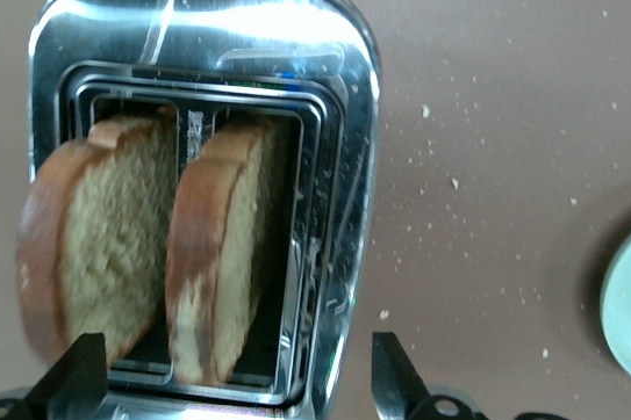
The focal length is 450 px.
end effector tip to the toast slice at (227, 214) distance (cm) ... 5.0
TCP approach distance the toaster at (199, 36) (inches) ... 0.8
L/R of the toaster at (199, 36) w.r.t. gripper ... left
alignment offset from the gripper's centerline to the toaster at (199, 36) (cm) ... 1.7 left / 11.4 up
